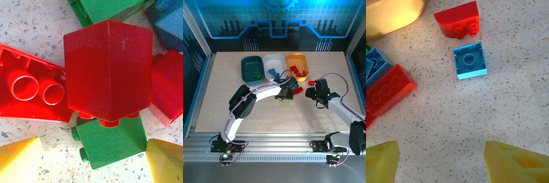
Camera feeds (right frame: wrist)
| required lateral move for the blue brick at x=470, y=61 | right |
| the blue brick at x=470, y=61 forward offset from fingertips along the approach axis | 101mm |
